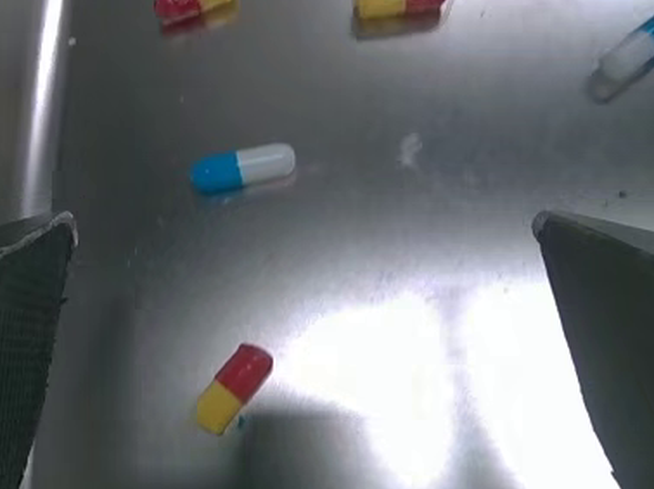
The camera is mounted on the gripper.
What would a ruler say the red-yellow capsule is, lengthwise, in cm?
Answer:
1.8 cm
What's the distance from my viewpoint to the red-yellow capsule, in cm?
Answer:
12.8 cm
